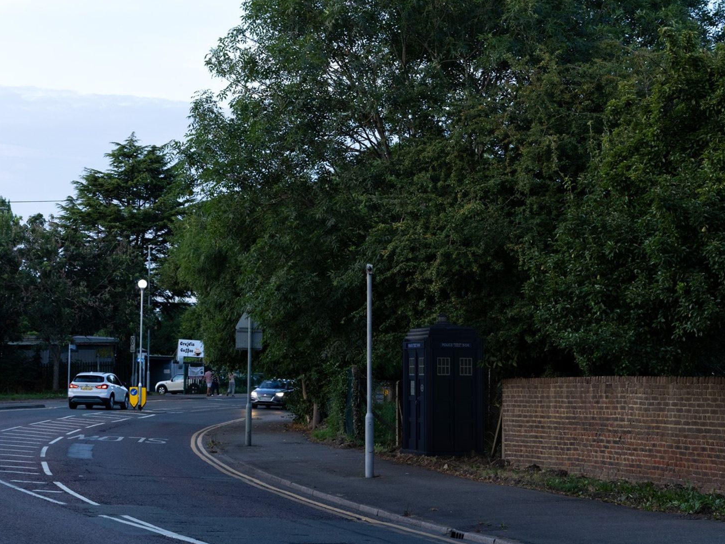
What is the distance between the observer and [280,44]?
77.0 ft

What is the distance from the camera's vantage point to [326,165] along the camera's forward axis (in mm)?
24270

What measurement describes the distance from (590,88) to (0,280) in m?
44.3

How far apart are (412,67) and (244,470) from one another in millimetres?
10180

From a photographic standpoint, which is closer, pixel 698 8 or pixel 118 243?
pixel 698 8

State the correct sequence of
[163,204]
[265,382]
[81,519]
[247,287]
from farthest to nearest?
[163,204] > [265,382] > [247,287] > [81,519]

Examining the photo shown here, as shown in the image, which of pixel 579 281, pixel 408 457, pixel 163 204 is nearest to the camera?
pixel 579 281

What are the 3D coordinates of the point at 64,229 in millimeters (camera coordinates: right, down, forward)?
(-19127, -2729, 64182)

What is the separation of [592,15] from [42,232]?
42.0 m

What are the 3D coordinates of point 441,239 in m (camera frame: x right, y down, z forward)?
(1.48, -0.62, 19.21)

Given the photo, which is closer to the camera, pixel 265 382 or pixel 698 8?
pixel 698 8

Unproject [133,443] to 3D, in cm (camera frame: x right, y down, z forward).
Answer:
(-606, 454, 2653)

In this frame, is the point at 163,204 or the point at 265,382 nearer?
the point at 265,382

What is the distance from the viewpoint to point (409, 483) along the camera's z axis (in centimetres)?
1757

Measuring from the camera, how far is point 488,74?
23.5 metres

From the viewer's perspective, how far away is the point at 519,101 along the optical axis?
68.9 feet

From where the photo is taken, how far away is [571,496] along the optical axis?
1573 cm

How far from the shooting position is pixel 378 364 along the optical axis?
22.8 m

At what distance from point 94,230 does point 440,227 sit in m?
56.0

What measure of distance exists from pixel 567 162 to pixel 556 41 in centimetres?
350

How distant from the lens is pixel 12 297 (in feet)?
186

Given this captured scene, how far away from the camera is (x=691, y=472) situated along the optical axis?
14.9 metres

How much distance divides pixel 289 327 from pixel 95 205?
50.7m
